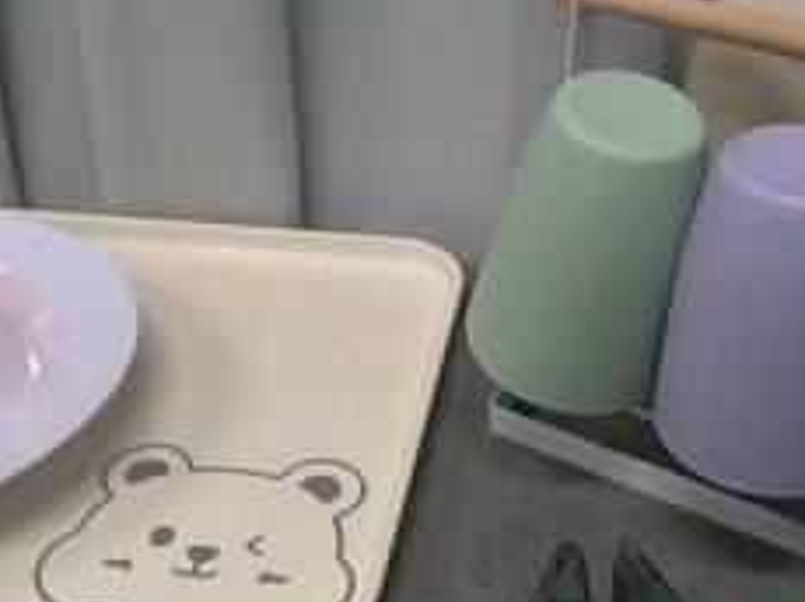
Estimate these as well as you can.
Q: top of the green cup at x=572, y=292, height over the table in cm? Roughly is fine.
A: 16cm
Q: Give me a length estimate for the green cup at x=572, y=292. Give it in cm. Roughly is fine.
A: 12cm
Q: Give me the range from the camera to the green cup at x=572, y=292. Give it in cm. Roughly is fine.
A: 48cm
